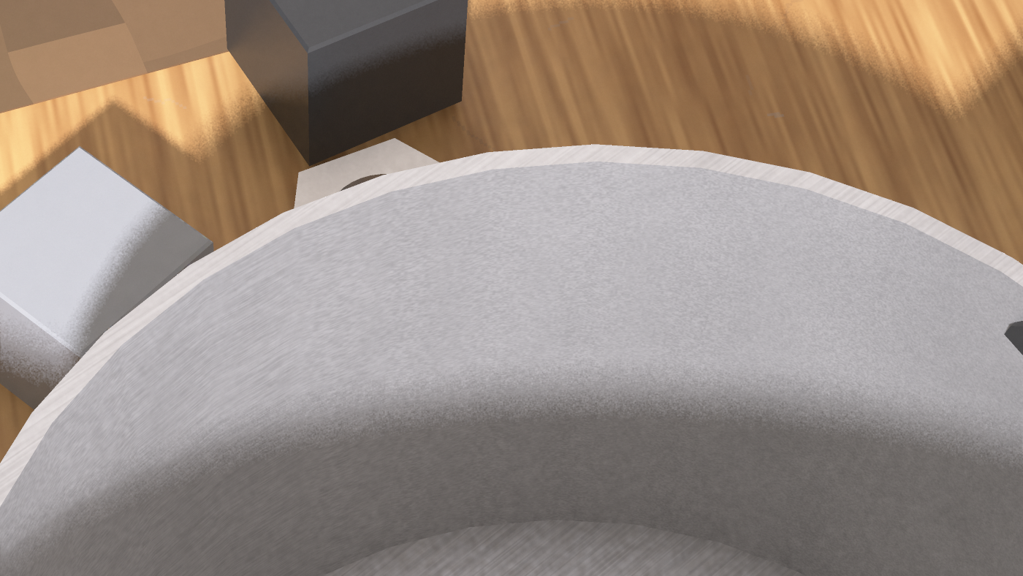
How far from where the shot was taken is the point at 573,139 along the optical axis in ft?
1.527

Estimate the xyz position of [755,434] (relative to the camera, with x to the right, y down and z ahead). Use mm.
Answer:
(38, 23, 386)

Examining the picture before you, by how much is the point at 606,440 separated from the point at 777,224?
0.061 meters

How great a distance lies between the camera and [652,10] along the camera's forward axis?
486 millimetres

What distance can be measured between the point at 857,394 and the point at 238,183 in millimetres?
137

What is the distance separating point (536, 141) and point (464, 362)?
0.329ft

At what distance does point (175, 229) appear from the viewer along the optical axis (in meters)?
0.410

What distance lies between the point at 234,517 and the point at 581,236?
69 millimetres

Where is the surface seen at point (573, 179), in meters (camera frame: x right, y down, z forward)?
(0.009, -0.015, 0.343)

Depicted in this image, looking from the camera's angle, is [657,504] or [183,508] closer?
[183,508]

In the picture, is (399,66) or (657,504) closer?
(657,504)

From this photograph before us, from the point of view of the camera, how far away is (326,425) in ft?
1.217

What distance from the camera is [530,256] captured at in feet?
1.165

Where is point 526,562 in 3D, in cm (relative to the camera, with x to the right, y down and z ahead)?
(0.2, 4.5, 40.8)

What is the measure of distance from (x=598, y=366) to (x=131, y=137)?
0.123 m

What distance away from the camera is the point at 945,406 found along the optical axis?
359 mm

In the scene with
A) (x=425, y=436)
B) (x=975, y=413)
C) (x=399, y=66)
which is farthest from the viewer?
(x=399, y=66)

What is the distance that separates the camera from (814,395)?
1.223 feet

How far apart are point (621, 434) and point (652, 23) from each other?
0.387ft

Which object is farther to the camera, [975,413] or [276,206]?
[276,206]

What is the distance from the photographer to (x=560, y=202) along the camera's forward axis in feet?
1.136

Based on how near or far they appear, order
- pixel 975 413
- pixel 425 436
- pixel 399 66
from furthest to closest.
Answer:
pixel 399 66, pixel 425 436, pixel 975 413

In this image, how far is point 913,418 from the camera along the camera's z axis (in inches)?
14.37
